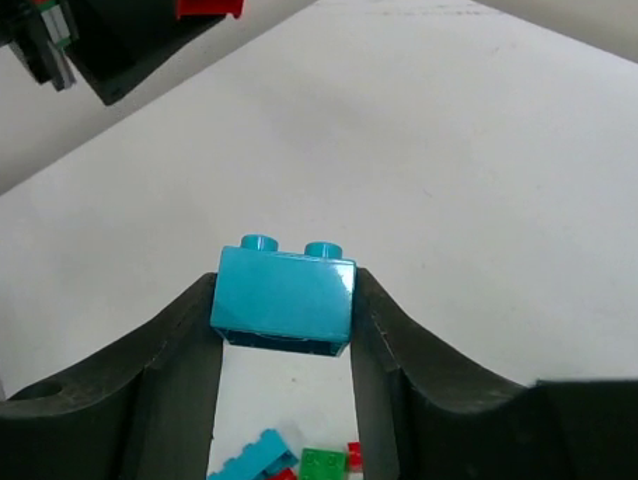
Along the optical axis, the point at column 166, row 294 is offset behind the point at column 126, row 371 by 45 centimeters.
